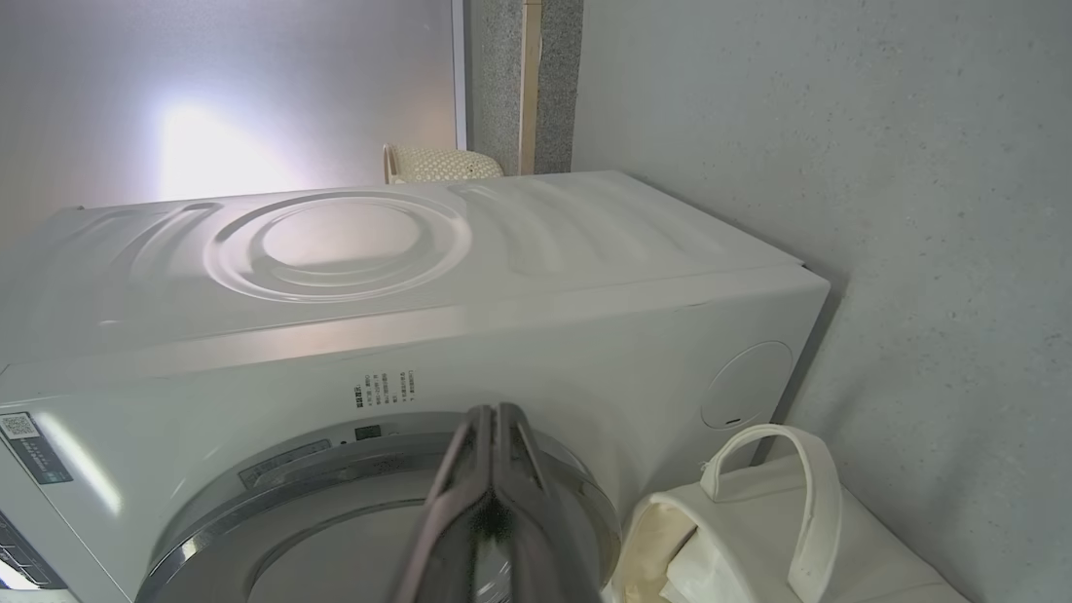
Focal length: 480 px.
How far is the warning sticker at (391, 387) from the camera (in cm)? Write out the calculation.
Physical size ~ 4.4 cm
Opposite edges: (352, 392), (416, 384)
Size in the image = sqrt((416 - 352)**2 + (392 - 384)**2) = 64 px
Distance = focal length * physical size / size in the image = 480 * 4.4 / 64 = 33.0 cm
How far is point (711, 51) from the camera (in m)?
0.527
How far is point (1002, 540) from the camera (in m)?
0.330
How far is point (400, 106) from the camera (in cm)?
102.4
